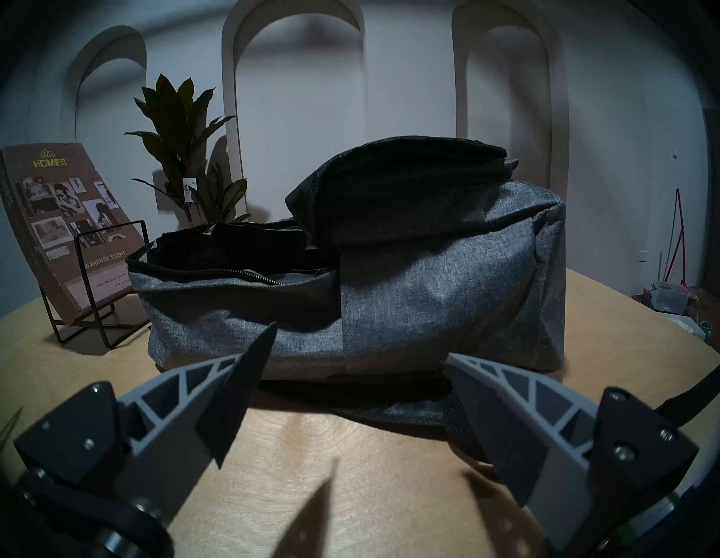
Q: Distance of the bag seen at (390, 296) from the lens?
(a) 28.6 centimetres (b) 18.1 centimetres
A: (b) 18.1 centimetres
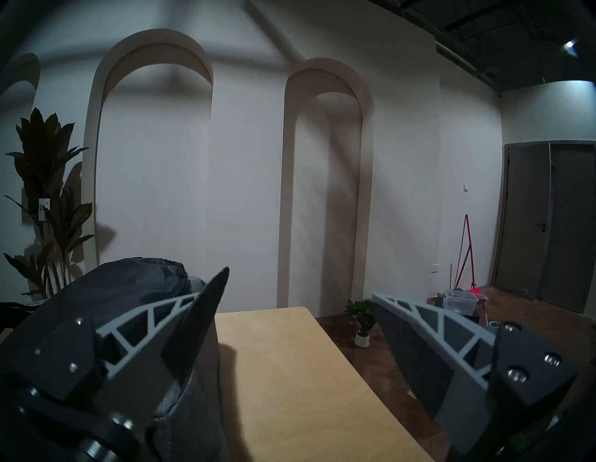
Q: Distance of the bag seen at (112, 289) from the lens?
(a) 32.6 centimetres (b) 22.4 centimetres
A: (b) 22.4 centimetres
